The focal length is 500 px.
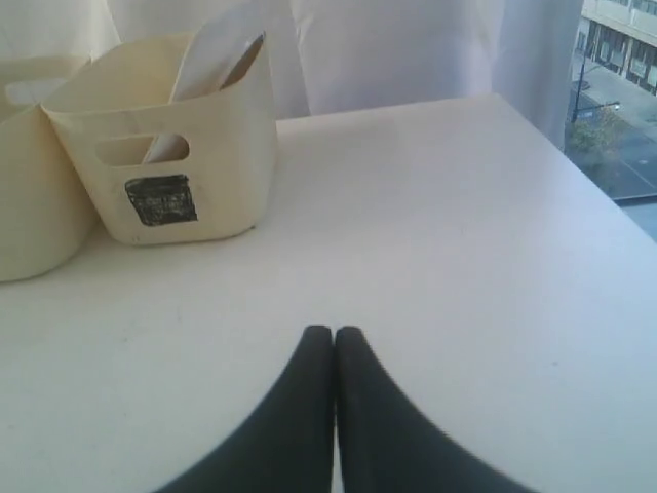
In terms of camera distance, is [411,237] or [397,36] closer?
[411,237]

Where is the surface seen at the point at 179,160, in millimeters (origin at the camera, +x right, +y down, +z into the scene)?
(-121, -52, 414)

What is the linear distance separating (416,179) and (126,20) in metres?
0.464

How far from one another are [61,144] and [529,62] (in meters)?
0.630

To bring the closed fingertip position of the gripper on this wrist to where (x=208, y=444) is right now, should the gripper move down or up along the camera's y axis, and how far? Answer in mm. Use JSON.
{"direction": "down", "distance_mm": 100}

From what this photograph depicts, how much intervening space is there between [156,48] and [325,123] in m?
0.241

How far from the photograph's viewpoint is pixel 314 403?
84mm

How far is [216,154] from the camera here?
15.91 inches

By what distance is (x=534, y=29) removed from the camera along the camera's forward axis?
716 millimetres

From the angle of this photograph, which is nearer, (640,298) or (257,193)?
(640,298)

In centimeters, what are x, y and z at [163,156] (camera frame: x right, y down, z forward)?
(-13.2, -5.5, 41.0)

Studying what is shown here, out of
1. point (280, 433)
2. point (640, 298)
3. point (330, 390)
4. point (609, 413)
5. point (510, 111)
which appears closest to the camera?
point (280, 433)

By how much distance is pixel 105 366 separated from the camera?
0.366m

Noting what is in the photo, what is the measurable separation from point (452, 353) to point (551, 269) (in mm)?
125

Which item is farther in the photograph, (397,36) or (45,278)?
(397,36)

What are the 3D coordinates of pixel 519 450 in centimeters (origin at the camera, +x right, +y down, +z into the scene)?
(10.8, 12.7, 28.7)

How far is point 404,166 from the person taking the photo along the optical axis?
1.900ft

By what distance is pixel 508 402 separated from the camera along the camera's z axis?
1.028 feet

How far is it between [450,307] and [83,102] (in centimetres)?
36.4

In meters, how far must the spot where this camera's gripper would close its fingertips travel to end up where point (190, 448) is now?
0.227

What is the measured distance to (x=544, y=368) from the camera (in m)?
0.332

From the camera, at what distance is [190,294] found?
42.3 cm

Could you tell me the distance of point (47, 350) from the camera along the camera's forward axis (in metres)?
0.383

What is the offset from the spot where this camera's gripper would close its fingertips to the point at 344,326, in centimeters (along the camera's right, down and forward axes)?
(1.3, 4.4, 25.8)

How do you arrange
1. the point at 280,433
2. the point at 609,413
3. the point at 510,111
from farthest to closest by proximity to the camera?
the point at 510,111 → the point at 609,413 → the point at 280,433

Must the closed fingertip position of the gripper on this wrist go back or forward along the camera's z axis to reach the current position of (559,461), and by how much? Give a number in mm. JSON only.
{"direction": "forward", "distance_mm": 159}

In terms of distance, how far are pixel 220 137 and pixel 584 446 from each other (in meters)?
0.318
